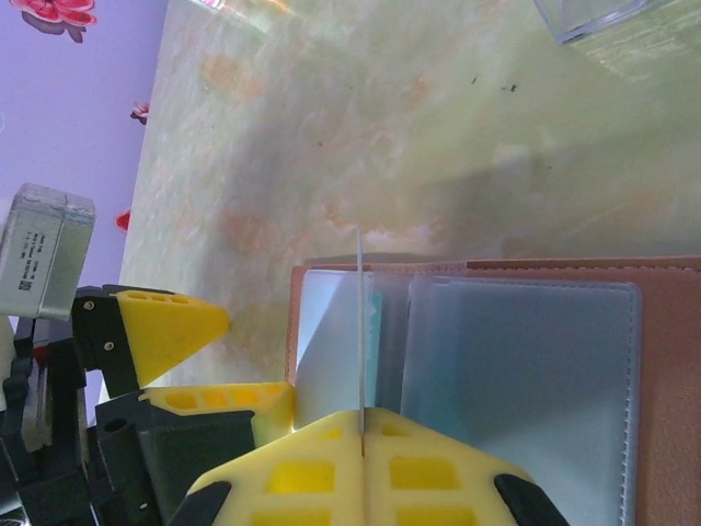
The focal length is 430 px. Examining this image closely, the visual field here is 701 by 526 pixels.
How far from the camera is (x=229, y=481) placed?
6.4cm

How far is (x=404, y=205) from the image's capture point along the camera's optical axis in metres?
0.16

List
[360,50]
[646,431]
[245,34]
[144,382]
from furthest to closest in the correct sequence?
[245,34] > [144,382] > [360,50] > [646,431]

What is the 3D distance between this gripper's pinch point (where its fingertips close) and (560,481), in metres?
0.05

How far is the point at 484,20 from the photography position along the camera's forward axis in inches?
5.58

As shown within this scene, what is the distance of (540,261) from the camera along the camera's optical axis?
0.11m

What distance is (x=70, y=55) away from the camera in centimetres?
61.9

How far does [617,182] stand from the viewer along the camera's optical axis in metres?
0.10

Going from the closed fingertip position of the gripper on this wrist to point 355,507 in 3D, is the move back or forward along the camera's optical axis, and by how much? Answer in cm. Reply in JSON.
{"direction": "back", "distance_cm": 3.5}

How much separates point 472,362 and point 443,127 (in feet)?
0.27

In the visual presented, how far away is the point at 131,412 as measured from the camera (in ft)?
0.45

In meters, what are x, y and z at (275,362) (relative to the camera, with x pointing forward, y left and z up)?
(0.215, 0.039, -0.050)

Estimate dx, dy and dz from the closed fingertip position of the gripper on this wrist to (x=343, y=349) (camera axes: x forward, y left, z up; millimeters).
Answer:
(64, 6, 5)

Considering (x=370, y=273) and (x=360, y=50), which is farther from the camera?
(x=360, y=50)

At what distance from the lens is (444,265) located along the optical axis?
0.456ft

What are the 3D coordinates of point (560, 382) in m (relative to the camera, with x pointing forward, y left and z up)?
(0.101, -0.049, -0.028)

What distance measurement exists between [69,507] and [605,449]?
160 mm

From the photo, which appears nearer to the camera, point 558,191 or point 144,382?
point 558,191

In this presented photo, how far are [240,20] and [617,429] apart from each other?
1.232ft

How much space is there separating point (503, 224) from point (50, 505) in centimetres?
16.8

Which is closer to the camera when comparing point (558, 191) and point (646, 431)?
point (646, 431)

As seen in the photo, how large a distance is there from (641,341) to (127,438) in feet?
0.47

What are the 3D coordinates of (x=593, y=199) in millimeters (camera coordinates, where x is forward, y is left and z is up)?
(105, -59, 16)

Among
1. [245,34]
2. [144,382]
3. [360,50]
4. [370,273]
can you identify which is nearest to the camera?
[370,273]

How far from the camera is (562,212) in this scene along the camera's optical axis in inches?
4.37

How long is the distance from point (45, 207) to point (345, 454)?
0.427 feet

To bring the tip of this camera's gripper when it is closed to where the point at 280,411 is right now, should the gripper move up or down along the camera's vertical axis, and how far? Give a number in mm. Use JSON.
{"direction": "down", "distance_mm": 21}
